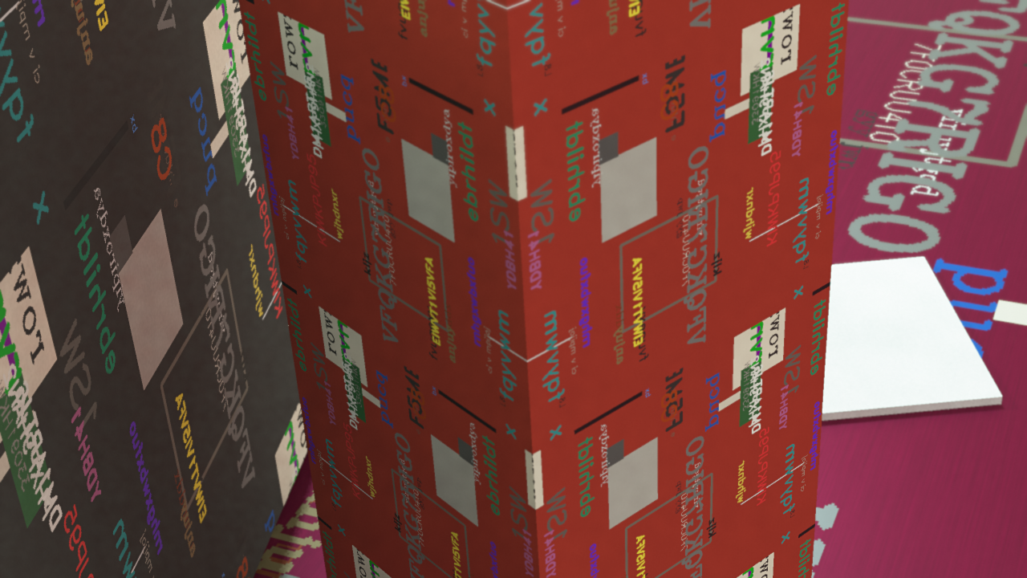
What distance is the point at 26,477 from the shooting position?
269 mm

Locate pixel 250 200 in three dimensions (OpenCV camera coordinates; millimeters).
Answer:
(-60, -20, 373)

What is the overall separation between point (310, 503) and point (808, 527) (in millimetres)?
145

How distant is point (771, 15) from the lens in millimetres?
246

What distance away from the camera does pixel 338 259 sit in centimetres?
27.4

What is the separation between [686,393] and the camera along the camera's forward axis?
0.886 feet

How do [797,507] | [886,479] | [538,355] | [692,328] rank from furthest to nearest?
[886,479]
[797,507]
[692,328]
[538,355]

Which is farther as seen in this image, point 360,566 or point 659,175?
point 360,566

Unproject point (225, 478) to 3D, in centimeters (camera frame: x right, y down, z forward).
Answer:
(-6.4, 4.2, 36.5)

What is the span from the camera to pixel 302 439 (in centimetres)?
42.2

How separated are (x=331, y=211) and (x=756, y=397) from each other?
8.0 centimetres

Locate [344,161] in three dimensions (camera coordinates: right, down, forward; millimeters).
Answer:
(-27, -20, 259)

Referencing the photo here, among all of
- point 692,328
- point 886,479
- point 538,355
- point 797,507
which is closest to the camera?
point 538,355

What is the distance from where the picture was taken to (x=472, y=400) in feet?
0.845

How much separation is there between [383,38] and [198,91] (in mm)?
112

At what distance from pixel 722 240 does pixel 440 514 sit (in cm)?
6.9

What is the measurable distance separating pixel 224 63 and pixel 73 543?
0.374 feet

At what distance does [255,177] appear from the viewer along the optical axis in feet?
1.233

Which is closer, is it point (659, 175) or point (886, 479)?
point (659, 175)

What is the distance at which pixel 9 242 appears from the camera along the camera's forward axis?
259mm

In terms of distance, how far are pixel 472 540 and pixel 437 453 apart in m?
0.016

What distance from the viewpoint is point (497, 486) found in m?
0.262

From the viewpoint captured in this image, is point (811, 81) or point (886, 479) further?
point (886, 479)
